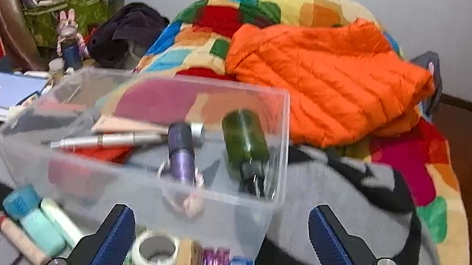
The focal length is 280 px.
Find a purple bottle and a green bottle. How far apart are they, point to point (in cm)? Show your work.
Purple bottle: at (180, 155), depth ≈ 26.2 cm
Green bottle: at (245, 139), depth ≈ 26.6 cm
Gap in the image plane ≈ 6.5 cm
Depth gap = 26.6 - 26.2 = 0.4 cm
Total distance = sqrt(gap in the image plane^2 + depth gap^2) = sqrt(6.5^2 + 0.4^2) = 6.5 cm
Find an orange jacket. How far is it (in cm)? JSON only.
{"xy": [327, 79], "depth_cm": 49.4}
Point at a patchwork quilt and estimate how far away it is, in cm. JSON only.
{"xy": [269, 13], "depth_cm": 81.9}
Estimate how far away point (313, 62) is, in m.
0.531
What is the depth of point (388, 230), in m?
0.211
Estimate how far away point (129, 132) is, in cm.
31.6
